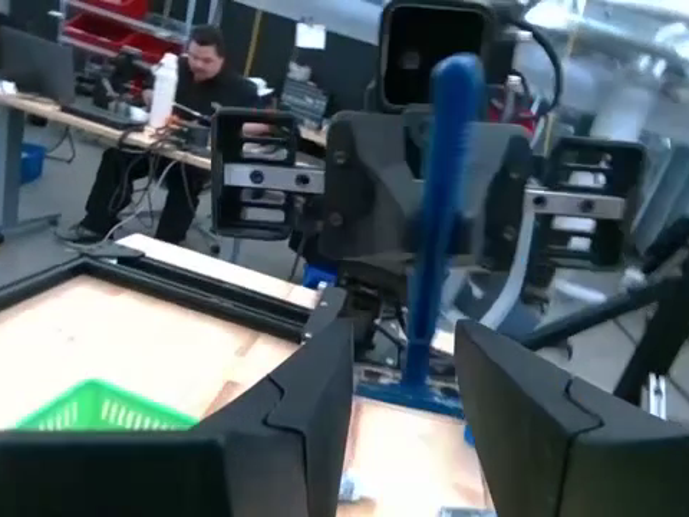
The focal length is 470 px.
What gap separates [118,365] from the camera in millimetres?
470

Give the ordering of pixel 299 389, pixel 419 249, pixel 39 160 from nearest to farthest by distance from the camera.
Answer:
pixel 299 389
pixel 419 249
pixel 39 160

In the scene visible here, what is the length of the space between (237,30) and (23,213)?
2724 millimetres

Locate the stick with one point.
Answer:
(444, 201)

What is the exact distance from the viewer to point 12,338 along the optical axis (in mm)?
466

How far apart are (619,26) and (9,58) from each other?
4.455m

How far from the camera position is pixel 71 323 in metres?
0.515

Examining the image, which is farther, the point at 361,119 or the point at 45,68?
the point at 45,68

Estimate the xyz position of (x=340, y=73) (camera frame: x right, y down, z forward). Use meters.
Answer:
(-0.030, -1.759, 4.445)

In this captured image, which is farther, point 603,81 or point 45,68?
point 603,81

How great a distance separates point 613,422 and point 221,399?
0.452 m

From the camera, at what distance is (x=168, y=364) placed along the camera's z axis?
49.4 cm

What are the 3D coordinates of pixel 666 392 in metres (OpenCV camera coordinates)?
(0.395, 0.164, 0.546)

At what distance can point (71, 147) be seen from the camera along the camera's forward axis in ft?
13.371

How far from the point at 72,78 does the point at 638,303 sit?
2.359m

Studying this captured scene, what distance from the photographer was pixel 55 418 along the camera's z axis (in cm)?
32.4

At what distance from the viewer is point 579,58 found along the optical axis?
410.0 centimetres

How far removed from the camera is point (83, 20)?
4.378 metres
